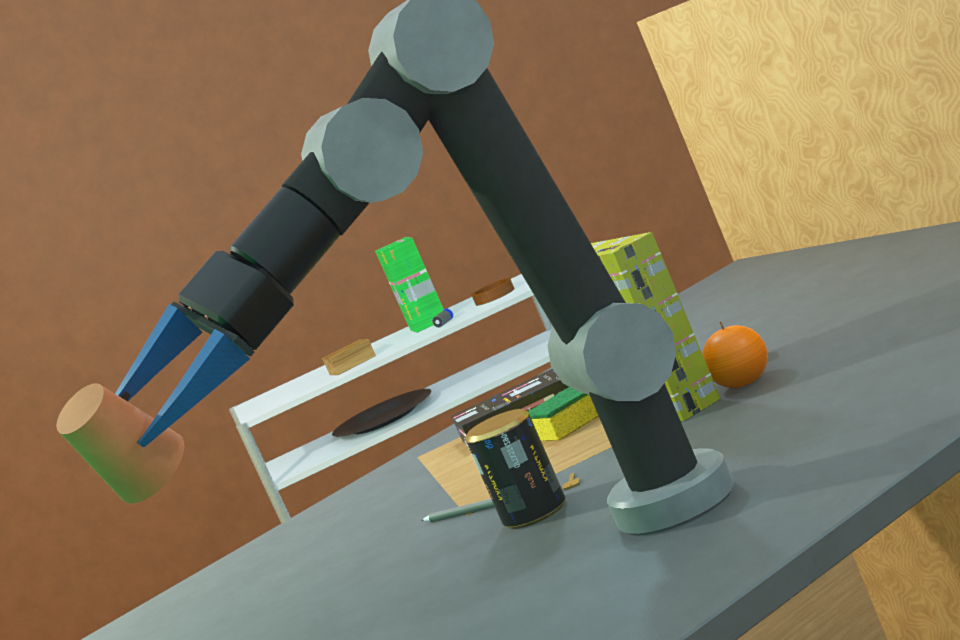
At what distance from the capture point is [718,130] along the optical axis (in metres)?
2.486

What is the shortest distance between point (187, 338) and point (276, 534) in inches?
28.44

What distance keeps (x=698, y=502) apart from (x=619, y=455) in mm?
89

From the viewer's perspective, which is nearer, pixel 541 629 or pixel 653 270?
pixel 541 629

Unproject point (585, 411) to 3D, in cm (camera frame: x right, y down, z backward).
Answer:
(13.3, 11.5, -195.9)

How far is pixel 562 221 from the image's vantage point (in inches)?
56.40

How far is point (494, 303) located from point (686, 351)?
148.6cm

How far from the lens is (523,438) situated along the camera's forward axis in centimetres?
163.8

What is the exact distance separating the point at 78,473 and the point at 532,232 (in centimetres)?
359.8

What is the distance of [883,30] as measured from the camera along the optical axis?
2137 mm

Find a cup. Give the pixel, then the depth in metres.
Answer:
(116, 443), 1.323 metres

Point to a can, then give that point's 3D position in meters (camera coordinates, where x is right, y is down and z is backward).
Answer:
[515, 469], at (0.037, 0.157, -1.636)

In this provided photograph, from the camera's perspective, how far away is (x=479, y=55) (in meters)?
1.386

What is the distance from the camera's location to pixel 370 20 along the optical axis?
483.6 cm

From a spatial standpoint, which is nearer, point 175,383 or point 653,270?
point 653,270

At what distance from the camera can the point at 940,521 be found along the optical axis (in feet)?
8.096

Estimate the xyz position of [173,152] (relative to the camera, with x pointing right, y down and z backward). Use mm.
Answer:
(-932, -509, -4739)

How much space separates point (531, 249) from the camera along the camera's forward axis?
1.431m

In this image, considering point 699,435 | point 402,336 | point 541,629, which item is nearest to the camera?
point 541,629
